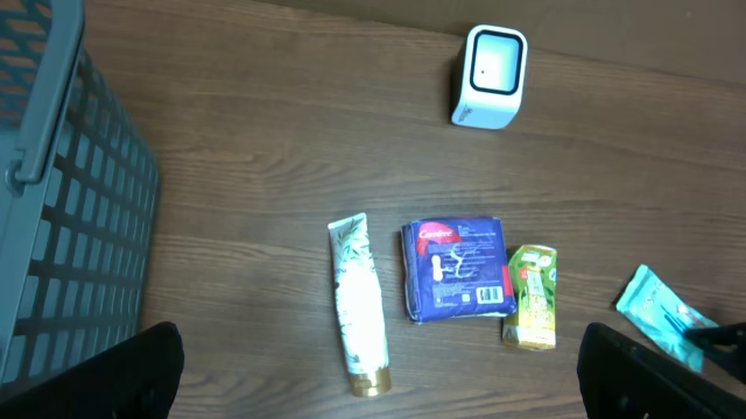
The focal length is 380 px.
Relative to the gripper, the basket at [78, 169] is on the left.
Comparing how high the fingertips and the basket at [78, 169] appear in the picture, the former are lower.
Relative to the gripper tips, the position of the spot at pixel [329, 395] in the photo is lower.
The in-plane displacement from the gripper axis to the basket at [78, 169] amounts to 22.2 cm to the left and 2.4 cm down.
